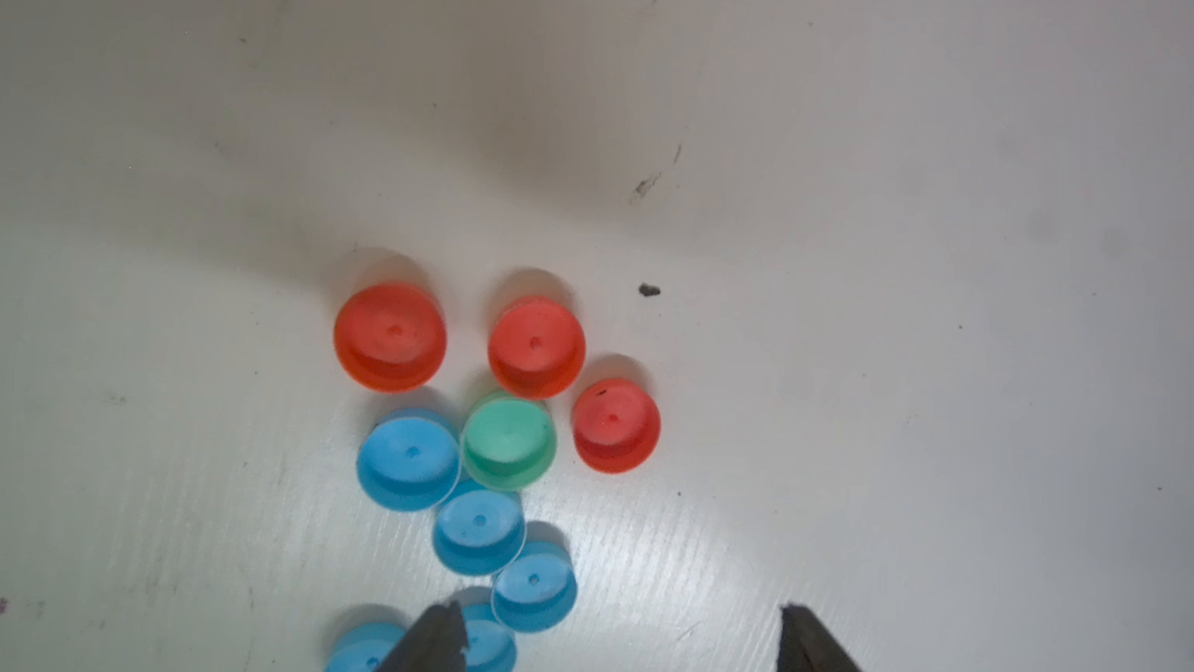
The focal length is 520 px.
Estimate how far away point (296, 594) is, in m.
0.148
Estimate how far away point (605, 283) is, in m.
0.147
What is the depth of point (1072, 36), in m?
0.164
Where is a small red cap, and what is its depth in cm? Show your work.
Location: (536, 347)
Endpoints: (514, 394), (559, 304)
Size in the image = √((559 − 514)² + (394 − 304)²) = 101 px
Real size ≈ 2.7 cm
Distance = focal length × real size ÷ size in the image = 520 × 2.7 ÷ 101 = 13.9 cm
